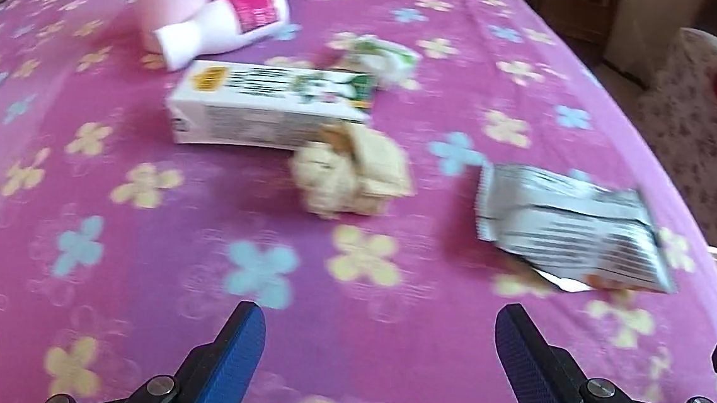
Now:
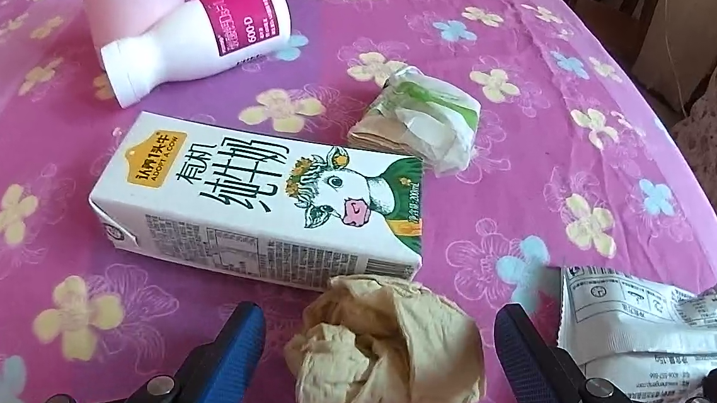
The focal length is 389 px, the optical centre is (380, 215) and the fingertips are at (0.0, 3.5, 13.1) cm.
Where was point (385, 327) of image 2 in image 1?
[344, 142]
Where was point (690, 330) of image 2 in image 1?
[596, 202]
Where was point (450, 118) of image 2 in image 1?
[392, 56]
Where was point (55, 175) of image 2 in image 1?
[122, 113]
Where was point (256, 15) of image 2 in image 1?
[263, 8]
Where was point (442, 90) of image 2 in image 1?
[389, 46]
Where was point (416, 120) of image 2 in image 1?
[370, 59]
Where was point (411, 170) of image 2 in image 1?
[364, 80]
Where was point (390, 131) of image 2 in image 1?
[353, 65]
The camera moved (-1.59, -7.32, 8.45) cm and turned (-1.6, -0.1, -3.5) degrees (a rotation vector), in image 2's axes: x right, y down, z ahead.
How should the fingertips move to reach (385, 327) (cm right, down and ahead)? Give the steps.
In image 1: (344, 142)
Lens distortion: small
Without the rotation = (344, 142) rotated by (1.6, 0.1, 3.5) degrees = (349, 129)
Shift in y = 129 - 327 = -198 px
Pixels from centre = 129 - 215 = -86 px
Depth = (focal length × move down - pixels from centre × move ahead) / shift = (389 × (-7.32) - (-86) × 8.45) / (-198) = (-2847.48 - (-726.7)) / (-198) = -2120.78 / (-198) = 10.7 cm
Right of the camera = (x - centre x) × depth / focal length = (385 - 380) × 10.7 / 389 = 0.1 cm
Down from the camera = (y - centre y) × depth / focal length = (327 - 215) × 10.7 / 389 = 3.1 cm
From the fingertips = (right, down, depth) - fingertips = (0.1, 3.1, 10.7) - (0.0, 3.5, 13.1) = (0.1, -0.4, -2.4) cm
Would the fingertips close on that exact spot? yes
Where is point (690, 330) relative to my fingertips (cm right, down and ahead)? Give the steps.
In image 1: (596, 202)
Lens distortion: too large to triangulate
Depth by eye ≈ 13.6 cm
Right of the camera ≈ 14.9 cm
Down from the camera ≈ 5.5 cm
From the fingertips = (right, down, depth) - fingertips = (14.9, 5.5, 13.6) - (0.0, 3.5, 13.1) = (14.9, 2.0, 0.5) cm
Would the fingertips close on that exact spot? no
